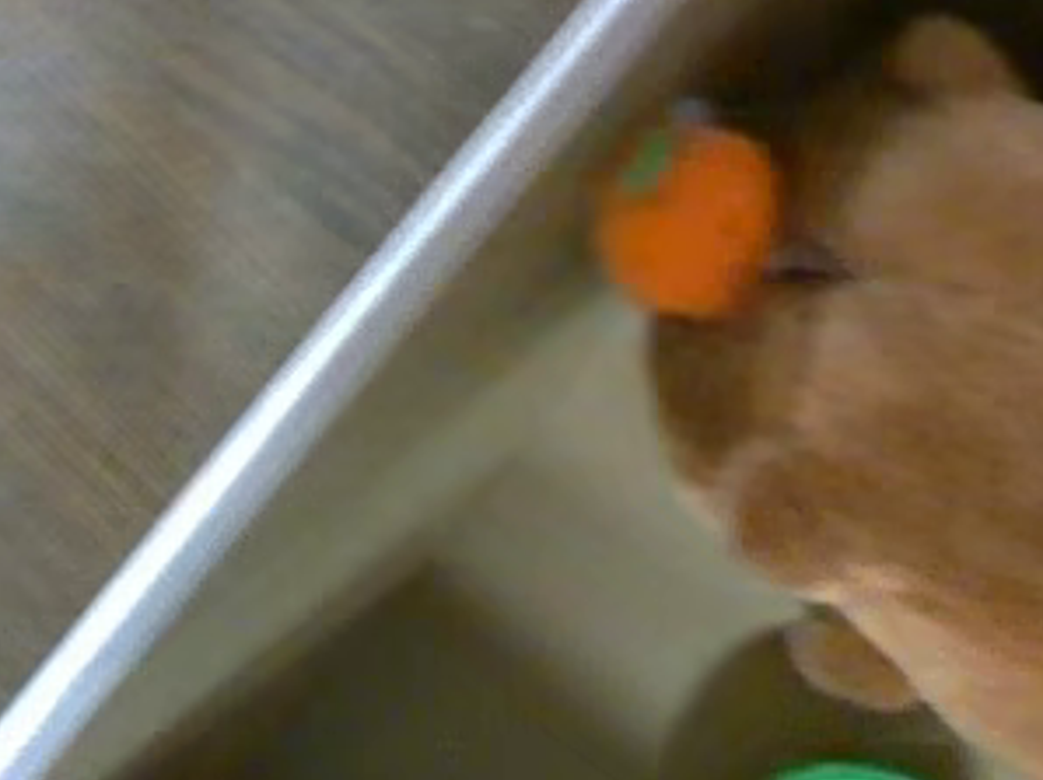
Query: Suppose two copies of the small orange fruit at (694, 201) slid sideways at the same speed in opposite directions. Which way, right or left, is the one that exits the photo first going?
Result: right
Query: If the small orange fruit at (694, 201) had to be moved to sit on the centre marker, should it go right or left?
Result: left
